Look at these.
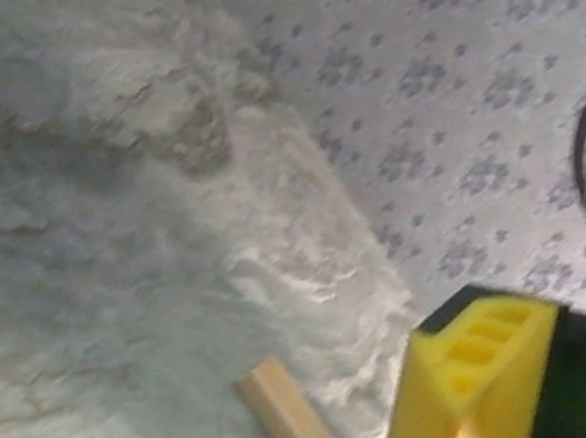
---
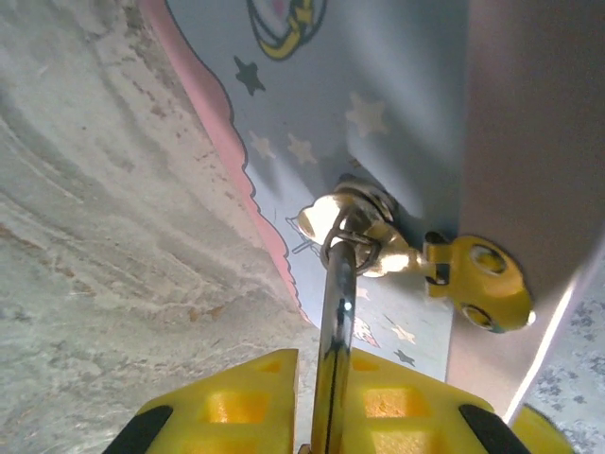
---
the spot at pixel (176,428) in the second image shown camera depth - 5.7 centimetres
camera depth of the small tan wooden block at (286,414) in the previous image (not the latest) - 41.5 centimetres
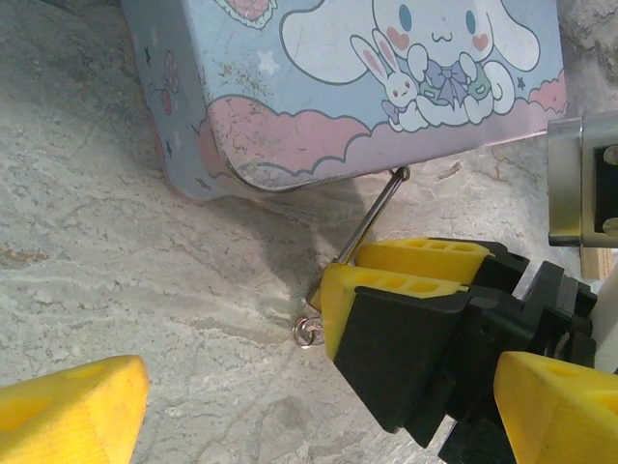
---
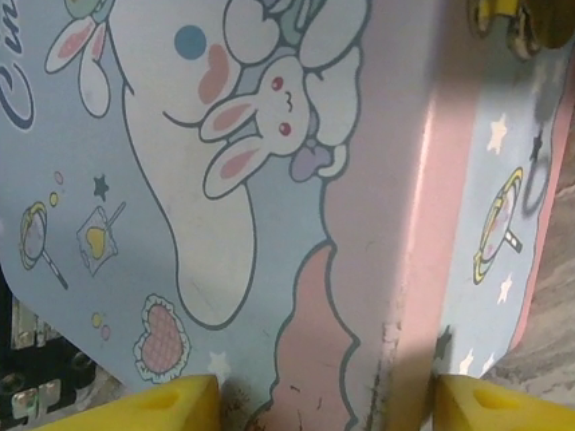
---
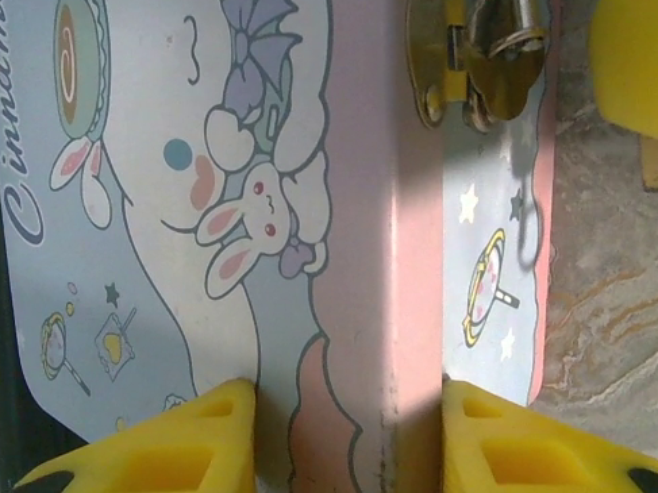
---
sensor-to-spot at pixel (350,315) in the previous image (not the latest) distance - 7.7 centimetres
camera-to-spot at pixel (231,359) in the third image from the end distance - 16.8 centimetres
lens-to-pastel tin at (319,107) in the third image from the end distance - 10.4 centimetres
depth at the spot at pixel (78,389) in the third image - 7.4 centimetres
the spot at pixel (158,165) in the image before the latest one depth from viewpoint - 10.2 centimetres
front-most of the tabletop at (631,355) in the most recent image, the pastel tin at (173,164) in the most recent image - the pastel tin
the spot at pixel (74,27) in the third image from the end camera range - 13.6 centimetres
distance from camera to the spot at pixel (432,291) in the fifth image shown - 7.9 centimetres
